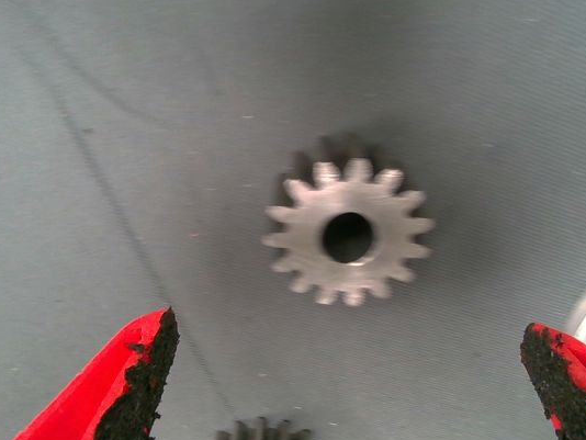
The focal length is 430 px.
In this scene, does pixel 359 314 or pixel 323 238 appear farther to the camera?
pixel 359 314

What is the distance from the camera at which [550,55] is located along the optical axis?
11.4 cm

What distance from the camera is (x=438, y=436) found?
0.571ft

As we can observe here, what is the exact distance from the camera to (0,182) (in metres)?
0.130

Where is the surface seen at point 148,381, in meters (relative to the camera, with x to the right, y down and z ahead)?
(-0.026, 0.029, 0.077)

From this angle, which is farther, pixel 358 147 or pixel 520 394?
pixel 520 394

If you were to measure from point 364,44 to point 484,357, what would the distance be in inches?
4.69

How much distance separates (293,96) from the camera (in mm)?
119

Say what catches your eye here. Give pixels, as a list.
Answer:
- smaller gear (347, 235)

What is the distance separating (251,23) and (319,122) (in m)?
0.031

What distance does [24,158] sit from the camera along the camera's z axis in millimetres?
127

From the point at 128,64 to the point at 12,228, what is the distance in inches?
2.59

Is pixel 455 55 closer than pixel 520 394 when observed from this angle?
Yes

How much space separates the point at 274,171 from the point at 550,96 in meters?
0.081

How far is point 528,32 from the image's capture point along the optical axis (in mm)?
112

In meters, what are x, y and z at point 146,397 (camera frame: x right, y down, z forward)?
(-0.026, 0.031, 0.075)

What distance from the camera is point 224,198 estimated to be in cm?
13.1

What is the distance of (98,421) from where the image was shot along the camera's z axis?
0.064 m
